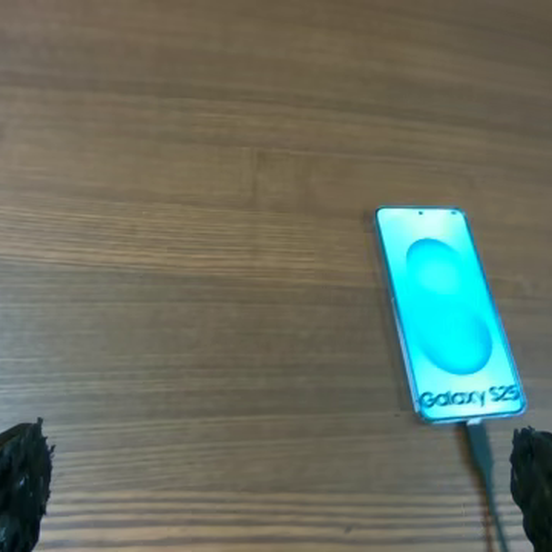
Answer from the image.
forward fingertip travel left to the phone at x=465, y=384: 6.6 in
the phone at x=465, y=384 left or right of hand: Right
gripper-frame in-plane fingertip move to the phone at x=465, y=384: Right 4.1 in / down 4.5 in
